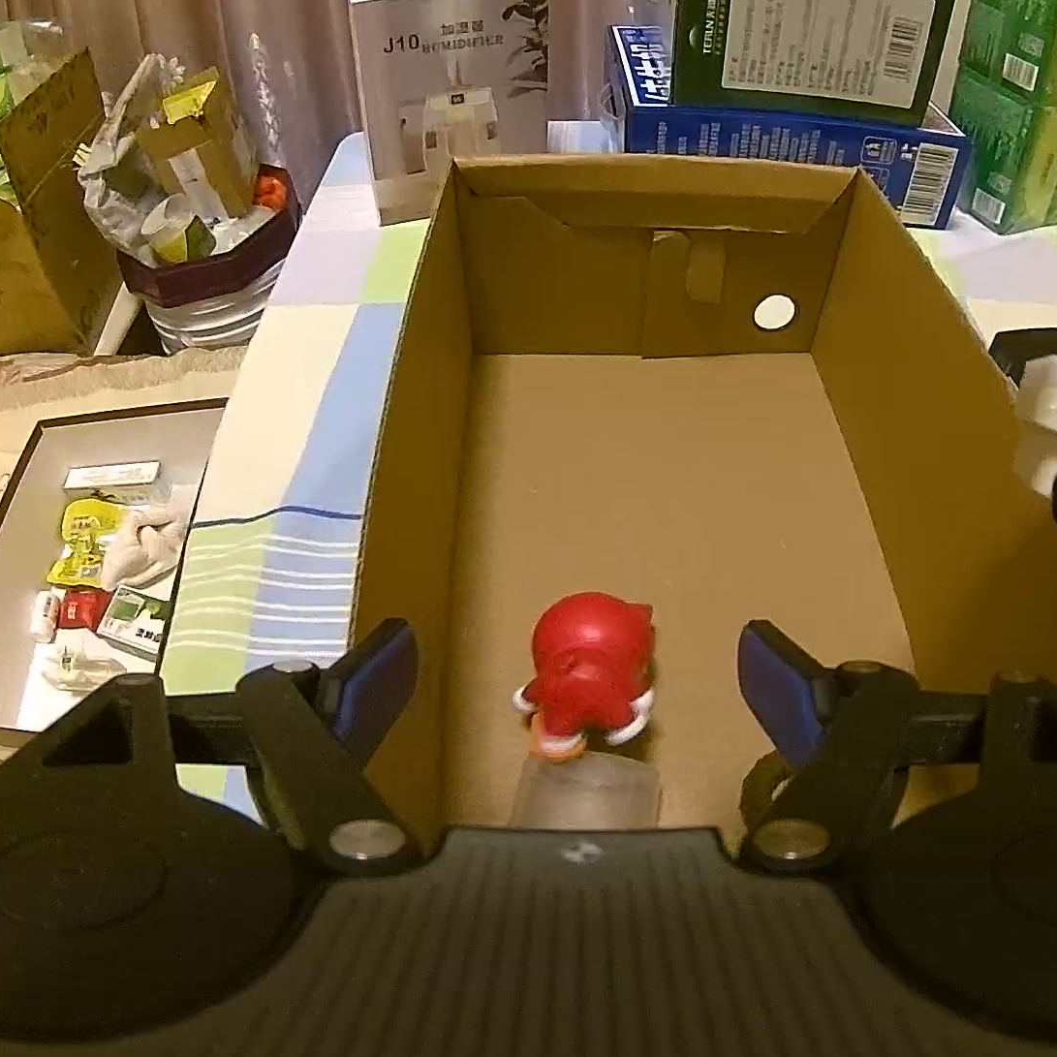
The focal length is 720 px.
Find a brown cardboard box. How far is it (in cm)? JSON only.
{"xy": [5, 279], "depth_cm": 75.4}
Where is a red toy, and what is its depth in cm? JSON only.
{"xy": [591, 646], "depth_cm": 24.7}
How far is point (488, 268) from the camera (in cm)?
37.0
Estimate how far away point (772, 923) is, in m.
0.048
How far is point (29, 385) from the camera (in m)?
0.794
